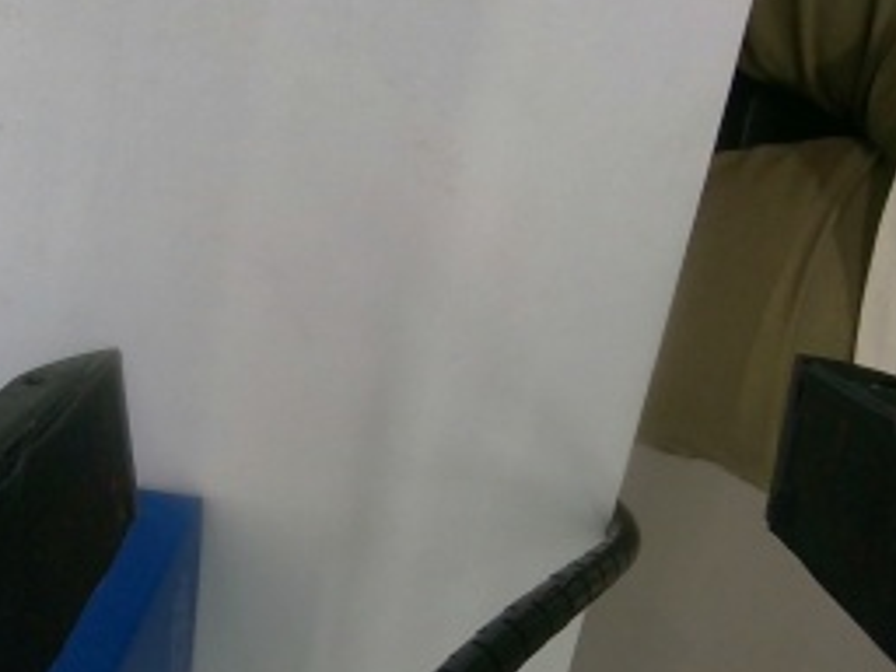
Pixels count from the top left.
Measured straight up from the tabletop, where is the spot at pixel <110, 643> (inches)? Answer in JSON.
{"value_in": 3.0}

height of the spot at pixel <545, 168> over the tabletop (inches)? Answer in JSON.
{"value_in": 0.0}

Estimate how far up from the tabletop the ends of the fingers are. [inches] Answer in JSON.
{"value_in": 5.3}

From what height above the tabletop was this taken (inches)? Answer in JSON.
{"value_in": 9.5}

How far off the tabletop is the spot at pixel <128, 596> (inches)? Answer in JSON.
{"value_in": 2.2}

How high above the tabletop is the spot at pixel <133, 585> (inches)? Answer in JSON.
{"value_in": 2.0}

